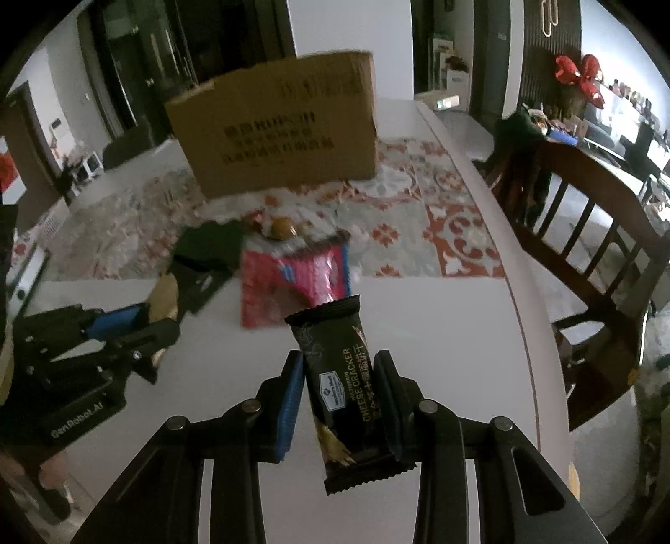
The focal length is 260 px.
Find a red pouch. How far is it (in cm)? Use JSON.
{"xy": [293, 285], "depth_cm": 17.5}
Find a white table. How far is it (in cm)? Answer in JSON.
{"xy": [440, 335], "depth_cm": 17.1}
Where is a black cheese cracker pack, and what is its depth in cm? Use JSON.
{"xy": [339, 385], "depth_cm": 10.3}
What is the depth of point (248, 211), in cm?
27.9
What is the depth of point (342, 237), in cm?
21.2
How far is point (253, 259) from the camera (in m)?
0.184
